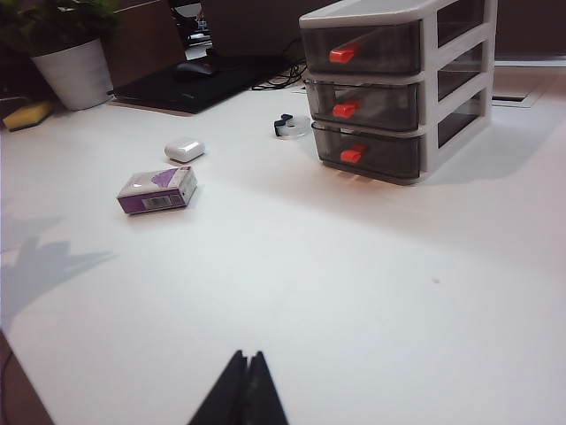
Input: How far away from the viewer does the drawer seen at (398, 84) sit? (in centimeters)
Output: 35.1 cm
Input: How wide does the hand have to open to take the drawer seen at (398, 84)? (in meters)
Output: 0.038 m
